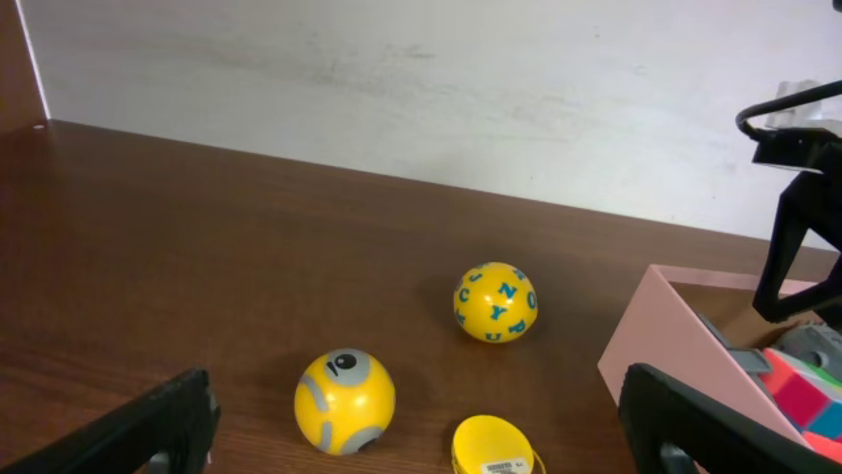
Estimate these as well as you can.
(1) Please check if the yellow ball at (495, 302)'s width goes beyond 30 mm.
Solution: yes
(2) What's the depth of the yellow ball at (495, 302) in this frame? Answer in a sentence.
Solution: Relative to the camera, the yellow ball at (495, 302) sits at a depth of 318 mm.
